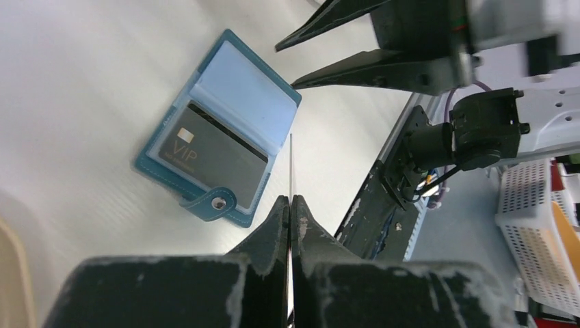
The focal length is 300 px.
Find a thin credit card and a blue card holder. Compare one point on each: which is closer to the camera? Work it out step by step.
Thin credit card: at (206, 152), depth ≈ 23.6 cm
Blue card holder: at (242, 93), depth ≈ 26.5 cm
Comparison: 23.6 < 26.5
Closer to the camera: thin credit card
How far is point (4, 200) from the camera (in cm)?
16.2
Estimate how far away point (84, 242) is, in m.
0.180
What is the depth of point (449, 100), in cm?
60.7
